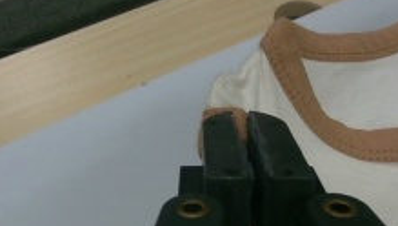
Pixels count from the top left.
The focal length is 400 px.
From this vantage point, how far off is the point at column 149, row 206? 21.2 cm
farther from camera: the point at column 286, row 148 or the point at column 320, row 11? the point at column 320, row 11
Check if the point at column 110, row 185 is closer to camera than the point at column 46, row 46. True or false? true
Depth reading at the point at column 276, row 128? 9.6 cm
Work out how far the point at column 117, row 53 is from the camera's viewpoint. 31.2 cm
Report the point-to-point distance between the point at column 286, row 148 and the point at column 149, row 206. 14.0 cm
